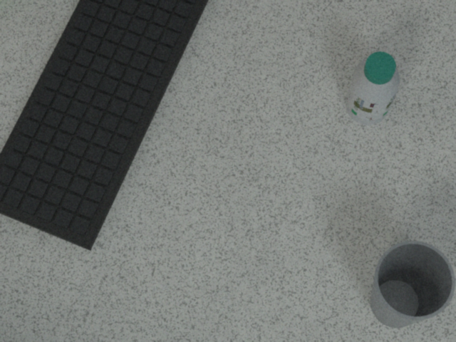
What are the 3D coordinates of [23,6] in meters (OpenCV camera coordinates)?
(-0.228, -0.185, 1.093)

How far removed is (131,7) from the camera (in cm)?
107.3

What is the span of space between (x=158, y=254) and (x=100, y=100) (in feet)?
0.577

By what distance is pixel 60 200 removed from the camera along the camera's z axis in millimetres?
1004

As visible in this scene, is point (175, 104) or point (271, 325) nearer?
point (271, 325)

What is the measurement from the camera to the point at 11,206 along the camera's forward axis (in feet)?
3.297

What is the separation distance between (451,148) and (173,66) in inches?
12.19

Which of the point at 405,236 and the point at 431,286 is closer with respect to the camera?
the point at 431,286

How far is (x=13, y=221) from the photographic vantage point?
1.014 meters

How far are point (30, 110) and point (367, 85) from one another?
0.356 meters

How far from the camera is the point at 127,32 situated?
3.488 ft

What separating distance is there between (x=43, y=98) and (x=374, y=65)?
35.0 centimetres

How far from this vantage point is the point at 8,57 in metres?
1.073

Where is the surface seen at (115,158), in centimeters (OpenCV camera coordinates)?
(-11.7, -1.3, 101.8)

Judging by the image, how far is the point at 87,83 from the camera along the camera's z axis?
104.5cm

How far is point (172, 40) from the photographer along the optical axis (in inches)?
41.73
